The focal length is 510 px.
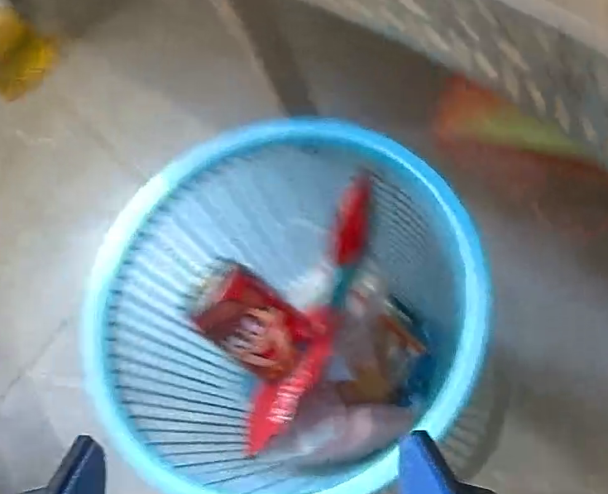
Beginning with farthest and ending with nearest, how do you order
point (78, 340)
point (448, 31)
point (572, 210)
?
1. point (78, 340)
2. point (572, 210)
3. point (448, 31)

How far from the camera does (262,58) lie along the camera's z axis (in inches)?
18.22

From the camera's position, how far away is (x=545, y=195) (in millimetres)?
471

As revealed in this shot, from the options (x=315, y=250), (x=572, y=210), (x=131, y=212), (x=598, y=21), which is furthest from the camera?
(x=572, y=210)

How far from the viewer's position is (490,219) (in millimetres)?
500

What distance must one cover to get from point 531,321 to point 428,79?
1.051 ft

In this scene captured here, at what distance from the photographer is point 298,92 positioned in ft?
1.759

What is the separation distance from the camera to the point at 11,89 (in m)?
0.872

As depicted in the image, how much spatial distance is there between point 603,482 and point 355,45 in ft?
1.940

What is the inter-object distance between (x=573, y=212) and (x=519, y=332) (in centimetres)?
13.8

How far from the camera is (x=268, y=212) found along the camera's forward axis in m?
0.389

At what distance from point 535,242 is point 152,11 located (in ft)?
2.507

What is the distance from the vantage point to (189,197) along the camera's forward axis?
366mm

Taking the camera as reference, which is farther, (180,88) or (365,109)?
(180,88)

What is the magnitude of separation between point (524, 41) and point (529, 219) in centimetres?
38.0

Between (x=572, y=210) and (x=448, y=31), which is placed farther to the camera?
(x=572, y=210)

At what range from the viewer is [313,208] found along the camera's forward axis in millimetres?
382

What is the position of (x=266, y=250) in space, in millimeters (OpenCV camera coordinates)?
(-30, 3, 413)

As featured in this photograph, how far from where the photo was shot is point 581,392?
0.406m

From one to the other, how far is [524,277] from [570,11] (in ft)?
1.217

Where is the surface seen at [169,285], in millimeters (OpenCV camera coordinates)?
(-104, 29, 386)

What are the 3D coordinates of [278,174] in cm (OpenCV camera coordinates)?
(-1.8, -5.3, 36.9)

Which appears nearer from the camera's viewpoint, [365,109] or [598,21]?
[598,21]
